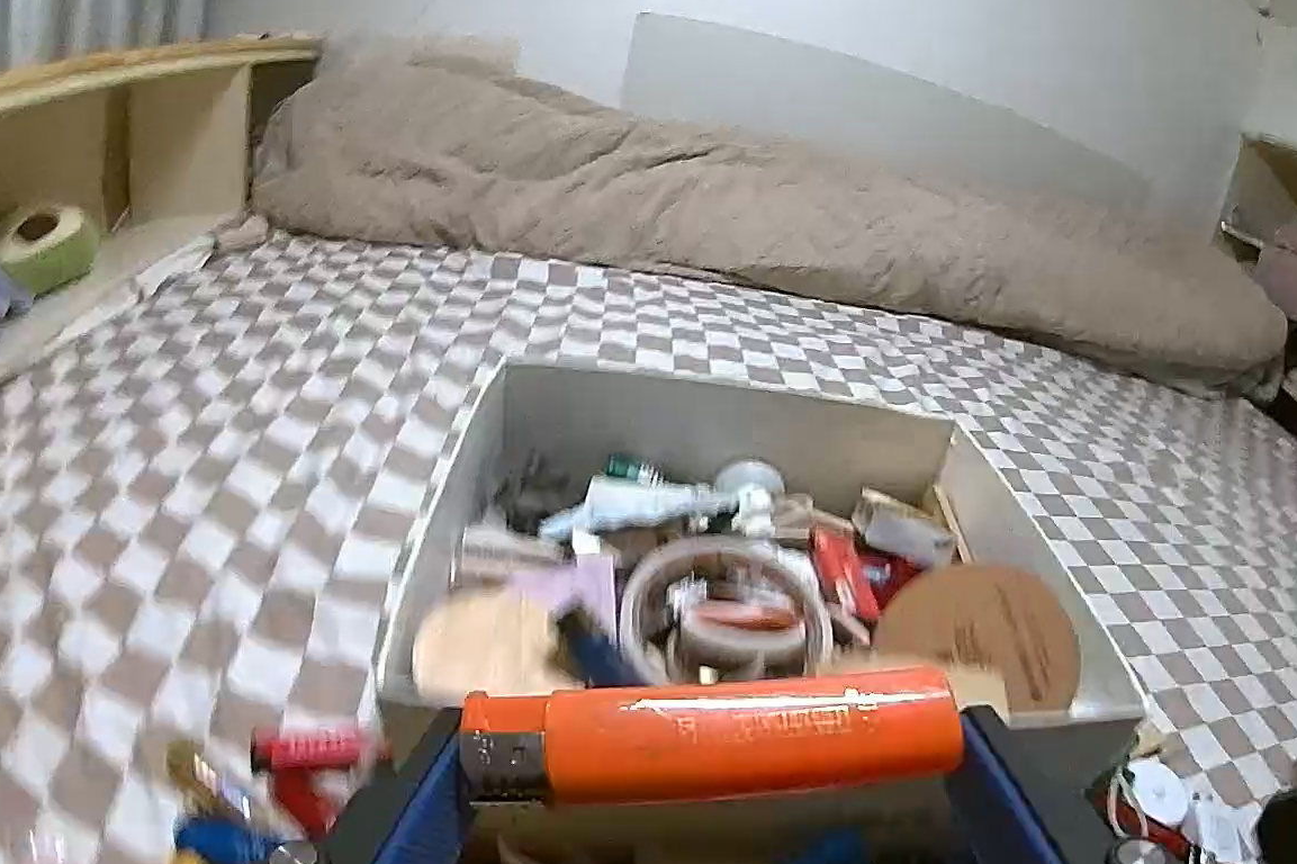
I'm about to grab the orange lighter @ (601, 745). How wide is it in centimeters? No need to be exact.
2 centimetres
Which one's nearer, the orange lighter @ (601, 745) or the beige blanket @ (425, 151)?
The orange lighter
